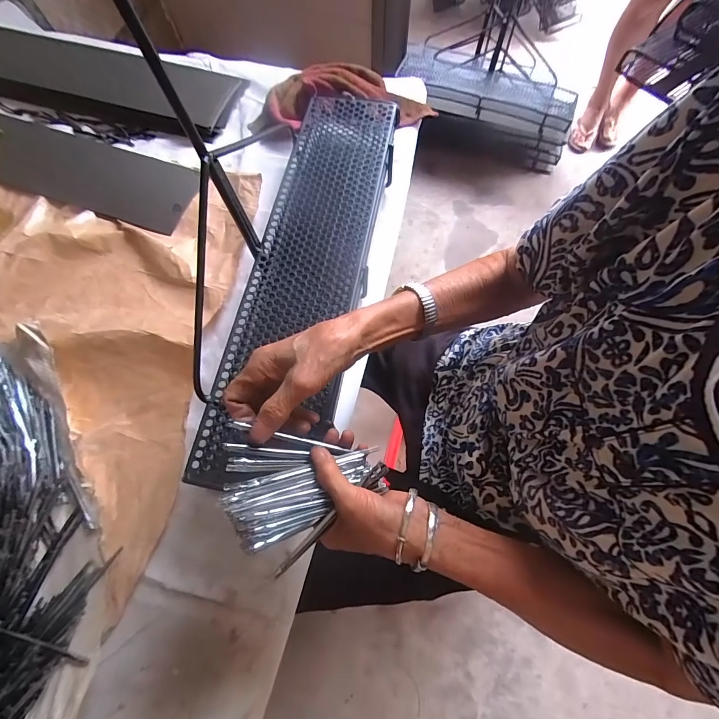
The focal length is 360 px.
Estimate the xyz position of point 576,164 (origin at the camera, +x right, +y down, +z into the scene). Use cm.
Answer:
(86.3, -77.3, 141.7)

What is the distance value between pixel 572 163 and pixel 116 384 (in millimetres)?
1700

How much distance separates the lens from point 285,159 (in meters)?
0.675

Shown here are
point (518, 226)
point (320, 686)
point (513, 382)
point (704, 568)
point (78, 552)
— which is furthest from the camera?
point (518, 226)

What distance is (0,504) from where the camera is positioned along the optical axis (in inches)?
16.83

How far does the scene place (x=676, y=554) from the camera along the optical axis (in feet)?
0.601

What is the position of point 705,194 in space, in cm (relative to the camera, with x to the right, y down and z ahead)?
(18.2, -8.7, 18.8)

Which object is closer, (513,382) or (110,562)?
(513,382)

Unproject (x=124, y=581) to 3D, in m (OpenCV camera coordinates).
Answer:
(-0.284, 0.268, 0.431)

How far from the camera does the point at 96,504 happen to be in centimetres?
46.0

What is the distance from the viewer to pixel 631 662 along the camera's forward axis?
0.947 ft

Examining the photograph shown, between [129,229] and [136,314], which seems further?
[129,229]

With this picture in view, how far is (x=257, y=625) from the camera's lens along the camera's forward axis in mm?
418

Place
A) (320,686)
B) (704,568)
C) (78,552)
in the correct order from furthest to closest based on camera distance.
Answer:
1. (320,686)
2. (78,552)
3. (704,568)

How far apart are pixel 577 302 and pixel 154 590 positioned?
21.58 inches

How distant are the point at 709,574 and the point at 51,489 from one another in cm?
64.6

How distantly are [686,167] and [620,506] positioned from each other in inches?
7.75

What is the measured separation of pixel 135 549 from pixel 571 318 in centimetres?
54.2

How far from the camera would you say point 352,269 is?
1.596 ft

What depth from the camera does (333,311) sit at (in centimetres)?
47.3

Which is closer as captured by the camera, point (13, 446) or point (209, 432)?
point (209, 432)

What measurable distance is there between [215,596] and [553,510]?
1.303 feet

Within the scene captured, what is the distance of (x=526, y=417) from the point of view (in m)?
0.318
